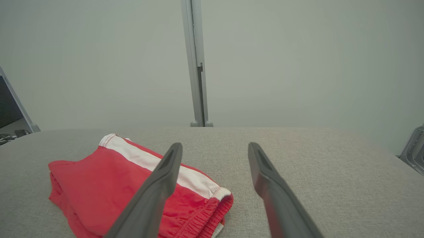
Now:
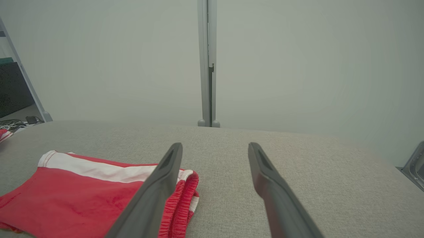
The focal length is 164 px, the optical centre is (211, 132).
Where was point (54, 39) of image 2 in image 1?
[38, 48]
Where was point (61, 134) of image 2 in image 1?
[44, 144]
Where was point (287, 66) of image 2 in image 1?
[276, 61]
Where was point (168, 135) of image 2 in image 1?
[157, 137]
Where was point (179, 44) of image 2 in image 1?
[165, 45]
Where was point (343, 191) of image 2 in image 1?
[342, 182]
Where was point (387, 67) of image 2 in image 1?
[376, 55]
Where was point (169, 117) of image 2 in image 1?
[160, 121]
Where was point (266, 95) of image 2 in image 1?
[257, 91]
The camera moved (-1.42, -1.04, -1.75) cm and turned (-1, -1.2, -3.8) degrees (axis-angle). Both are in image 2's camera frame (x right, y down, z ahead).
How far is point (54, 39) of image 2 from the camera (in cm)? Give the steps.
Match in image 1: (38, 48)
Lens distortion: too large to triangulate
Depth ≈ 72.8 cm
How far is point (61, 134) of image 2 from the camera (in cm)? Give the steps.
Match in image 1: (44, 144)
Lens distortion: too large to triangulate
Depth ≈ 44.1 cm
